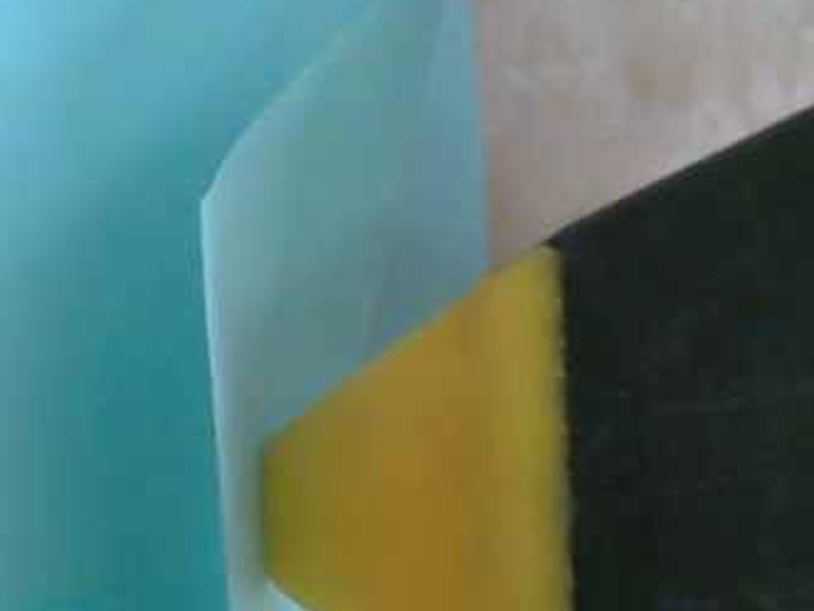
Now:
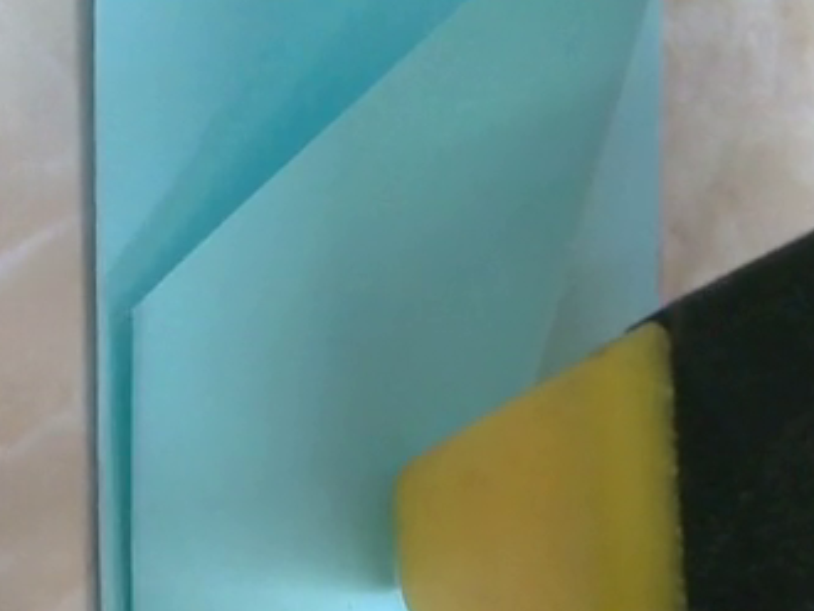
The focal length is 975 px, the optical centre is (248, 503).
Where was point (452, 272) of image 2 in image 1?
[331, 259]
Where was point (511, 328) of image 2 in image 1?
[388, 311]
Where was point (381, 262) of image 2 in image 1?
[266, 245]
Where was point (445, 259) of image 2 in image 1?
[323, 248]
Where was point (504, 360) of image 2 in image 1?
[383, 338]
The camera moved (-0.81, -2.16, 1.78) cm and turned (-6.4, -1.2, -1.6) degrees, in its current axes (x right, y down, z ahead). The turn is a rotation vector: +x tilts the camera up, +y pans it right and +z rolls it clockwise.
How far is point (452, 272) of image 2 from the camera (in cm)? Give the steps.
In image 1: (331, 259)
Lens distortion: small
With the camera's turn undone = (331, 259) rotated by (6.4, 1.2, 1.6) degrees = (364, 142)
Parallax in y = 142 − 272 = -130 px
Pixels from centre = 142 − 503 = -361 px
Depth = (focal length × move down − pixels from centre × move ahead) / parallax = (975 × (-2.16) − (-361) × 1.78) / (-130) = (-2106 − (-642.58)) / (-130) = -1463.42 / (-130) = 11.3 cm
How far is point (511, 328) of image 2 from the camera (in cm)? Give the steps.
In image 1: (388, 311)
Lens distortion: small
With the camera's turn undone = (388, 311) rotated by (6.4, 1.2, 1.6) degrees = (420, 198)
Parallax in y = 198 − 328 = -130 px
Pixels from centre = 198 − 503 = -305 px
Depth = (focal length × move down − pixels from centre × move ahead) / parallax = (975 × (-2.16) − (-305) × 1.78) / (-130) = (-2106 − (-542.9)) / (-130) = -1563.1 / (-130) = 12.0 cm
